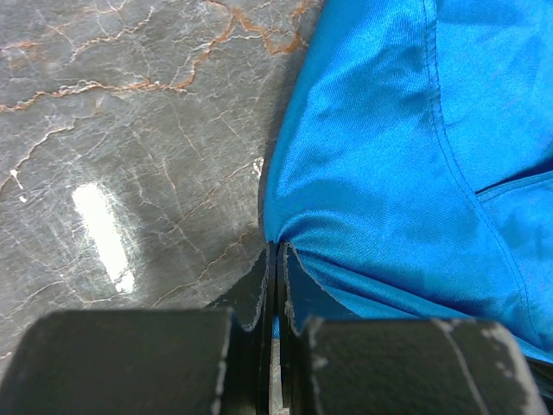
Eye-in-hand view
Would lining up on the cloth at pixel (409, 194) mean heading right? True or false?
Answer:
true
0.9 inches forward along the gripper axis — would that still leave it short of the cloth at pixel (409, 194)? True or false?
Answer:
true
